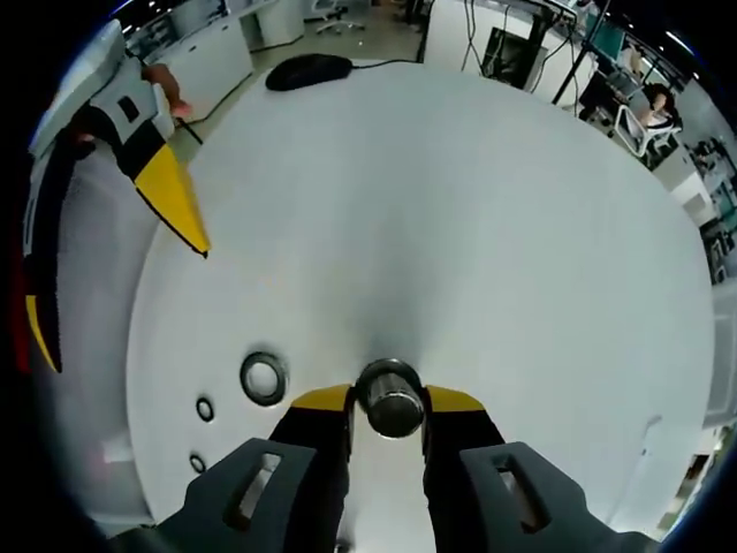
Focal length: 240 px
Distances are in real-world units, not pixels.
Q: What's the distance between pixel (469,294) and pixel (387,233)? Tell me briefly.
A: Close to 6.6 centimetres.
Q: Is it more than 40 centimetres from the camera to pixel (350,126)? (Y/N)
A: N
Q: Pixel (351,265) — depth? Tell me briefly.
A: 15.2 centimetres, roughly.
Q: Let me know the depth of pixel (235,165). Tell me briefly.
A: 18.1 centimetres.
